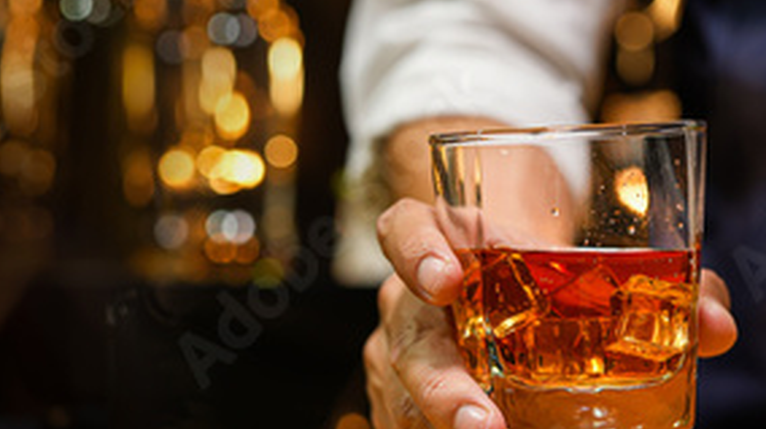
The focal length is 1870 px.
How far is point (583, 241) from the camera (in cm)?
56.5
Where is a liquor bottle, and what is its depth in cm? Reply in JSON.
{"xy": [90, 41], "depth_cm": 134.4}
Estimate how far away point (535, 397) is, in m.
0.563
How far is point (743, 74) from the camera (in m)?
0.894
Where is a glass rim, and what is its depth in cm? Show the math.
Location: (567, 133)
Edges: (430, 138), (705, 125)
Size in the image = sqrt((705 - 430)^2 + (138 - 125)^2) = 275 px
Actual size ≈ 8.0 cm
Distance = focal length * actual size / size in the image = 1870 * 8.0 / 275 = 54.4 cm
